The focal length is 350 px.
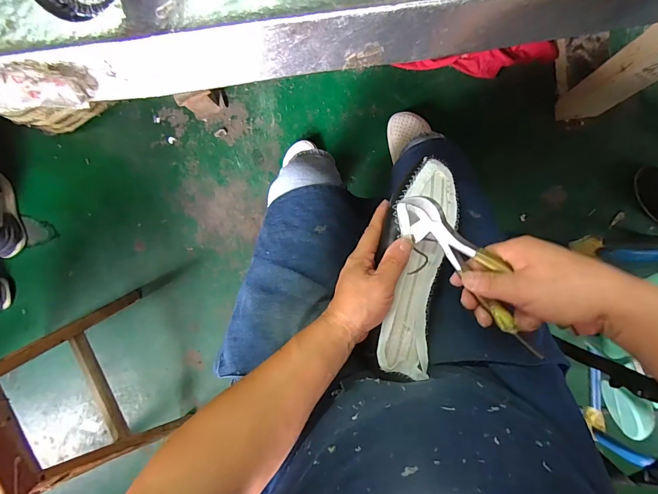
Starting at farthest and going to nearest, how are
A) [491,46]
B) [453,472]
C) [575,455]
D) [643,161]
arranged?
[643,161]
[575,455]
[491,46]
[453,472]

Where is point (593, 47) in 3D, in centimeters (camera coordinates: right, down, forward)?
(61.6, -46.4, 82.4)

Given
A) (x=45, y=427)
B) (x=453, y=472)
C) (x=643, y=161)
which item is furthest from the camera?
(x=45, y=427)

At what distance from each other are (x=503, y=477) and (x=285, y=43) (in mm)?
371

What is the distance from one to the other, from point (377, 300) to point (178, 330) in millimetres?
852

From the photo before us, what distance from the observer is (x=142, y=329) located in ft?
3.521

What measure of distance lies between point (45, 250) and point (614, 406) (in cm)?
146.6

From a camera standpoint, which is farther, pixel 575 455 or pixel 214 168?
pixel 214 168

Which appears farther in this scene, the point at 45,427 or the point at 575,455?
the point at 45,427

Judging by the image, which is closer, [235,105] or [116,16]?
[116,16]

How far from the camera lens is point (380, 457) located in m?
0.274

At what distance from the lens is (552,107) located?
894 millimetres

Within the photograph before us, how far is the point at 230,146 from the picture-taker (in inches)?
40.48

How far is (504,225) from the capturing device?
0.928 meters

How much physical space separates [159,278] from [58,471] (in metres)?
0.524

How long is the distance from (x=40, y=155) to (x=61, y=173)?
89 mm

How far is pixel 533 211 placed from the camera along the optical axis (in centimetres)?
91.6

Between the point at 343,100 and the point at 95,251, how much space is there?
0.859m

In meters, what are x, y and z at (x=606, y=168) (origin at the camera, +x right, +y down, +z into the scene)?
(0.701, -0.199, 0.896)

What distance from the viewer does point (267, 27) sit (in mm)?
290

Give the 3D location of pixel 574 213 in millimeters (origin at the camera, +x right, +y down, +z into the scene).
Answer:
(634, -87, 915)

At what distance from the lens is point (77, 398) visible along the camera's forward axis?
3.542 ft

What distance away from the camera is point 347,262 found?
0.392 metres
